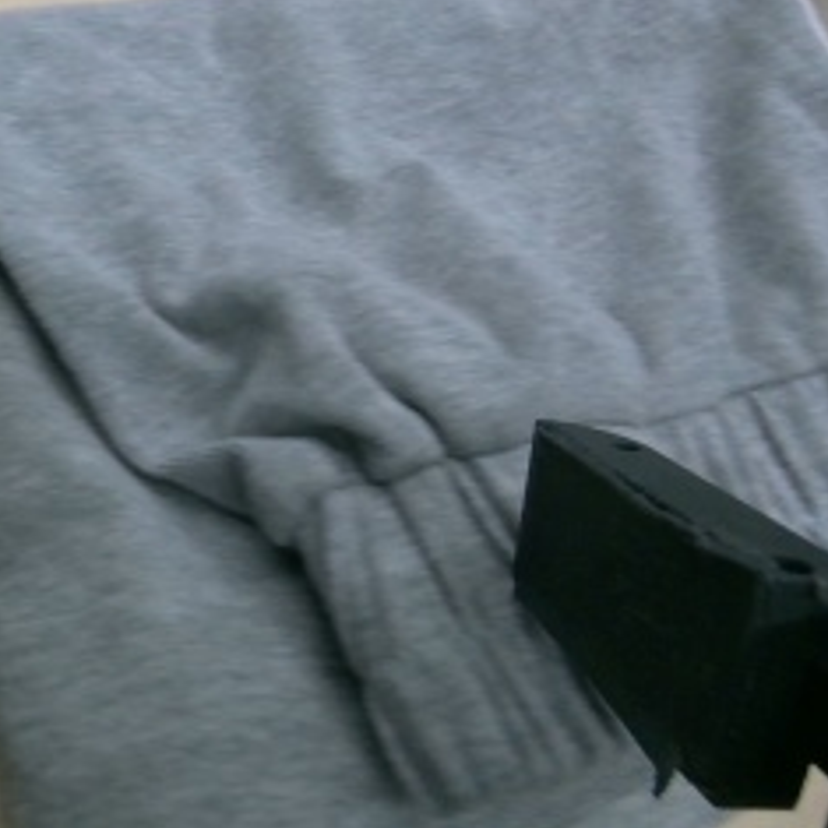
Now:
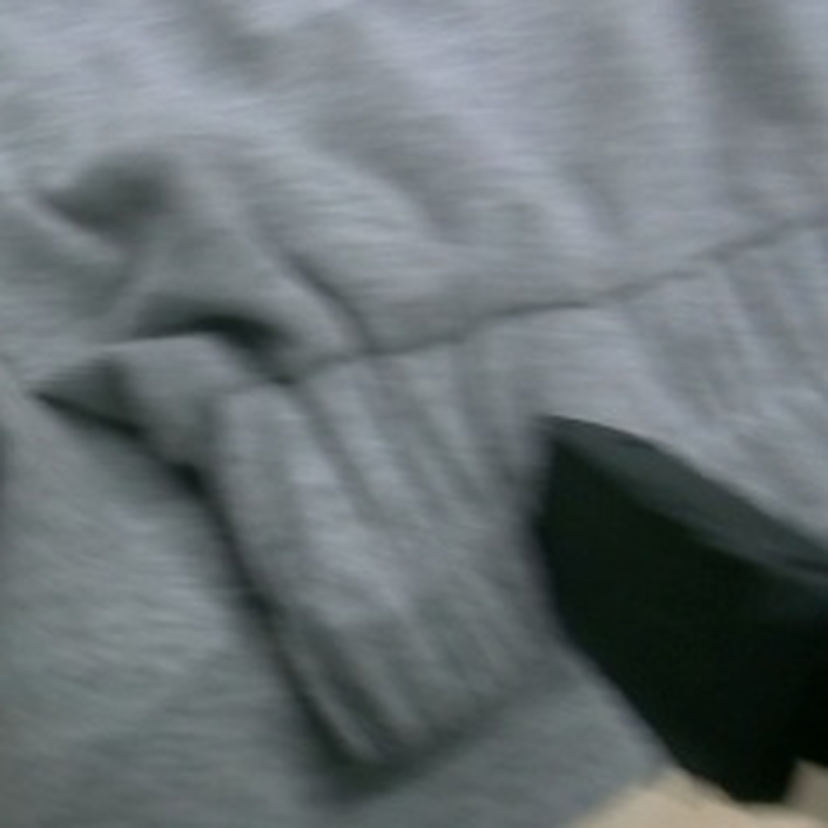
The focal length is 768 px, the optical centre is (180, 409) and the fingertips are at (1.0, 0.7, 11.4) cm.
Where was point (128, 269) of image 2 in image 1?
[239, 377]
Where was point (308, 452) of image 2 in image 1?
[397, 546]
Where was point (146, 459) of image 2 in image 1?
[254, 542]
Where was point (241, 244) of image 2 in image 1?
[343, 366]
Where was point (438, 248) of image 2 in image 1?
[509, 363]
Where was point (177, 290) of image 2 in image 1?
[288, 402]
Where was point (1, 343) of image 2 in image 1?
[124, 435]
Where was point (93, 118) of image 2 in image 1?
[200, 240]
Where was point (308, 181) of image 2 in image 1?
[394, 309]
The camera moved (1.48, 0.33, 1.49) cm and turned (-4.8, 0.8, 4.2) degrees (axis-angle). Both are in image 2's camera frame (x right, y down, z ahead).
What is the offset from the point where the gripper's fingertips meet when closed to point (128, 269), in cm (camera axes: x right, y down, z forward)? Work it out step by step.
In image 1: (239, 377)
Lens distortion: small
Corrected for the turn = (239, 377) rotated by (4.8, -0.8, -4.2) degrees = (224, 308)
Shift in x = 224 - 128 = 96 px
Pixels from centre = 224 - 180 = 44 px
Depth = (focal length × move right - pixels from centre × move ahead) / shift = (768 × 1.48 - 44 × 1.49) / 96 = (1136.64 - 65.56) / 96 = 1071.08 / 96 = 11.2 cm
Right of the camera = (x - centre x) × depth / focal length = (128 - 180) × 11.2 / 768 = -0.8 cm
Down from the camera = (y - centre y) × depth / focal length = (269 - 409) × 11.2 / 768 = -2.0 cm
From the fingertips = (right, down, depth) - fingertips = (-0.8, -2.0, 11.2) - (1.0, 0.7, 11.4) = (-1.8, -2.7, -0.2) cm
Would closing now pinch that exact spot? no
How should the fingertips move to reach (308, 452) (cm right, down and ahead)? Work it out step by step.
In image 1: (397, 546)
Lens distortion: small
Corrected for the turn = (397, 546) rotated by (4.8, -0.8, -4.2) degrees = (390, 465)
Shift in x = 390 - 308 = 82 px
Pixels from centre = 390 - 180 = 210 px
Depth = (focal length × move right - pixels from centre × move ahead) / shift = (768 × 1.48 - 210 × 1.49) / 82 = (1136.64 - 312.9) / 82 = 823.74 / 82 = 10.0 cm
Right of the camera = (x - centre x) × depth / focal length = (308 - 180) × 10.0 / 768 = 1.7 cm
Down from the camera = (y - centre y) × depth / focal length = (452 - 409) × 10.0 / 768 = 0.6 cm
From the fingertips = (right, down, depth) - fingertips = (1.7, 0.6, 10.0) - (1.0, 0.7, 11.4) = (0.7, -0.1, -1.4) cm
Would closing now pinch that exact spot? yes
